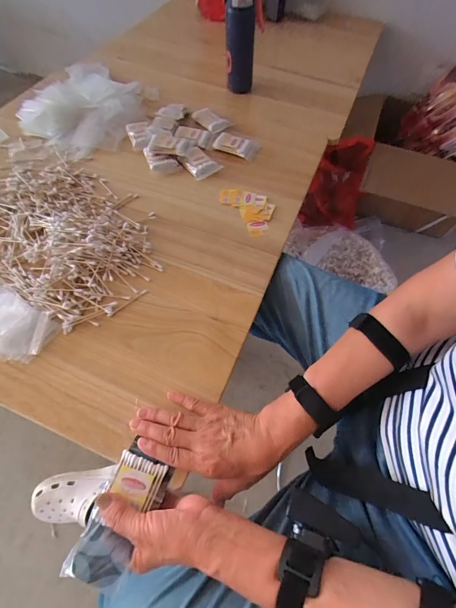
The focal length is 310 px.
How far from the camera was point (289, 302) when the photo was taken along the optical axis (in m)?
0.51

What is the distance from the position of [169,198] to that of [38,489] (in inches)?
27.88

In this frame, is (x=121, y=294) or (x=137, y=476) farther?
(x=121, y=294)

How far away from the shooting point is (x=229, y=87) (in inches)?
33.00

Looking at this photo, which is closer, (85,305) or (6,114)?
(85,305)

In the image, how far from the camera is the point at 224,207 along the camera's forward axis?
60.3cm

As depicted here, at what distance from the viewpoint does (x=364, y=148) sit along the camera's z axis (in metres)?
1.05

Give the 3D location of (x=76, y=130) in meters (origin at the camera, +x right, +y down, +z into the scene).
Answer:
(-0.336, -0.385, 0.689)

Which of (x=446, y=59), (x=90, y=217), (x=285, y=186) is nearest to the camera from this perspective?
(x=90, y=217)

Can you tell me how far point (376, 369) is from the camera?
1.092 ft

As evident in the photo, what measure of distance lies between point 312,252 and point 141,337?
731 mm

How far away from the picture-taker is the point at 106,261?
1.665 feet

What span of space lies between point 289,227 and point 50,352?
0.45m

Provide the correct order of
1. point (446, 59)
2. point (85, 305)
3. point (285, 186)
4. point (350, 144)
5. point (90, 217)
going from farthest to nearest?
point (446, 59), point (350, 144), point (285, 186), point (90, 217), point (85, 305)

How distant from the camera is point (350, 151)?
105.4 cm

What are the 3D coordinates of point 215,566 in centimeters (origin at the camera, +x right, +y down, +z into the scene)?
(-1.1, 24.0, 28.4)

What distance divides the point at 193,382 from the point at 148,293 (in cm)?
16.6

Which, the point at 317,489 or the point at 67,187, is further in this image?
the point at 67,187

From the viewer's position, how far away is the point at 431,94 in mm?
1102

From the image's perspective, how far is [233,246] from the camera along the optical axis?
1.829 ft

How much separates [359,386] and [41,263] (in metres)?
0.52

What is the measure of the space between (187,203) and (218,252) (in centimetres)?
13.1

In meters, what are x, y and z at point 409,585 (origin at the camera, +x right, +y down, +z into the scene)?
(0.149, 0.231, 0.254)
